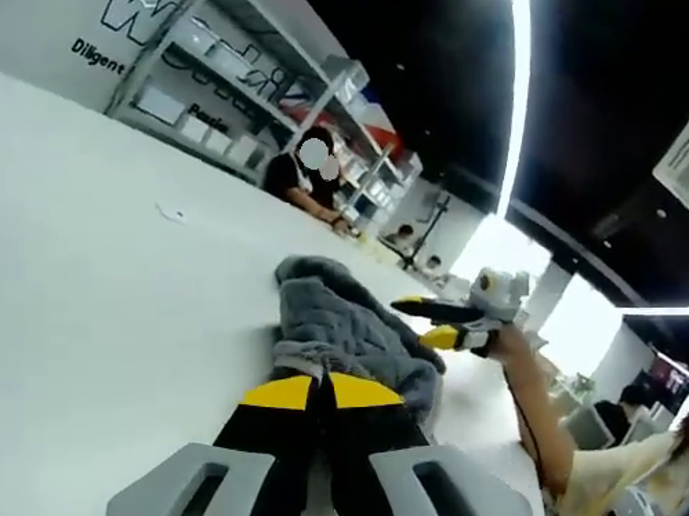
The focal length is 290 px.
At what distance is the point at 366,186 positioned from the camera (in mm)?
3873

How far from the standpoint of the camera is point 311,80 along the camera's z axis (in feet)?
8.464

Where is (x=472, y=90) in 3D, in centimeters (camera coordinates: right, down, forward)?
(149.9, -185.5, 268.2)

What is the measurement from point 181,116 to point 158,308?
2.424 metres

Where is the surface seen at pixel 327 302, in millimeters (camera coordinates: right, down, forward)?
(-14, 38, 245)

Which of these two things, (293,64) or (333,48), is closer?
(293,64)

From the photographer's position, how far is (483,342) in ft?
1.152

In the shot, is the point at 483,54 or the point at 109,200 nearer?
the point at 109,200

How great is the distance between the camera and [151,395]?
11.2cm

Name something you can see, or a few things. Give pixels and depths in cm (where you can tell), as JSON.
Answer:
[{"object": "white table", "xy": [36, 275]}, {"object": "grey towel", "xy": [347, 330], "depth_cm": 23.8}]

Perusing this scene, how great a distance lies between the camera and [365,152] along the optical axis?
420.2 centimetres

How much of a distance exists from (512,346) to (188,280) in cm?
43.6

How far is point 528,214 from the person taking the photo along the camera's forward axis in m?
4.764

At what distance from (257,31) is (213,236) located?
99.75 inches

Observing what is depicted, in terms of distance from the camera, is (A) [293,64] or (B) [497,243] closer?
(A) [293,64]

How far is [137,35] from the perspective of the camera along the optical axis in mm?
1315

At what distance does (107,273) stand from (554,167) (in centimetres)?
446.2

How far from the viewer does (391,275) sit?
4.339 feet
